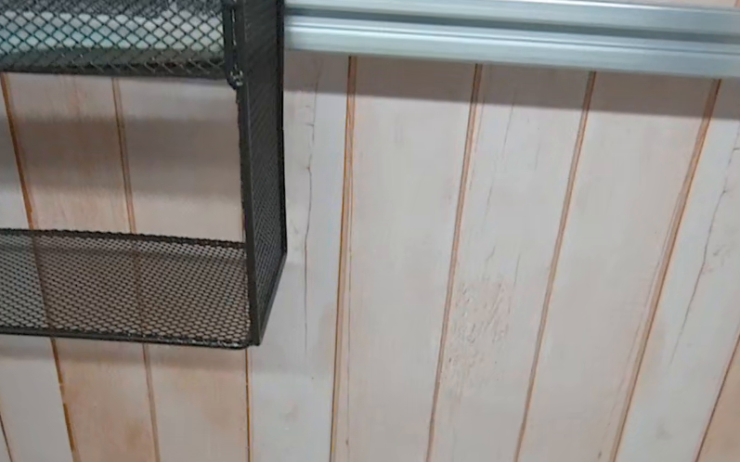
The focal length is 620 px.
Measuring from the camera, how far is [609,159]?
0.386m

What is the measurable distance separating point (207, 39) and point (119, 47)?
0.033 metres

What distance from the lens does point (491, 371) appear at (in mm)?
426

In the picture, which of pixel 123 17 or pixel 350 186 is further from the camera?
pixel 350 186

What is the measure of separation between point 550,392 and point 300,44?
0.888 ft

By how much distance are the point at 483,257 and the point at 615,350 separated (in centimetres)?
11.3

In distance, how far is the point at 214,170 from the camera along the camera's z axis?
39.1 cm

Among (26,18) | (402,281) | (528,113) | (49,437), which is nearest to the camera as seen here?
(26,18)

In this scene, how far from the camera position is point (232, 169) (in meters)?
0.391

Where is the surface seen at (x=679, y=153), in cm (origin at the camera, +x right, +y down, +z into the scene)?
(18.2, -3.9, 38.5)

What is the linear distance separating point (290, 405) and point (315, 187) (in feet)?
0.493

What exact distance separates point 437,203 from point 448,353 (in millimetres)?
99

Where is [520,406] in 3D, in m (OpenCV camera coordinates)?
(0.107, 0.119, 0.433)

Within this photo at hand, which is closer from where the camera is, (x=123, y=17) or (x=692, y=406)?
(x=123, y=17)

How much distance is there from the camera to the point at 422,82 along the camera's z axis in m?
0.375

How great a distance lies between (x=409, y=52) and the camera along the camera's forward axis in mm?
333

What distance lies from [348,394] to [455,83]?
205 mm

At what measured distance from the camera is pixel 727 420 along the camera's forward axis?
1.431 ft

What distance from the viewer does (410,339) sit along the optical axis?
421 millimetres

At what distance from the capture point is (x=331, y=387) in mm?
433

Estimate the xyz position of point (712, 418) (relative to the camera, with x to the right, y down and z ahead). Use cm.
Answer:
(24.5, 12.8, 43.6)

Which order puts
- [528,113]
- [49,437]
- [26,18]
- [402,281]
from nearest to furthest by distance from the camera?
[26,18]
[528,113]
[402,281]
[49,437]

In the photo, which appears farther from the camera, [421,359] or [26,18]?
[421,359]
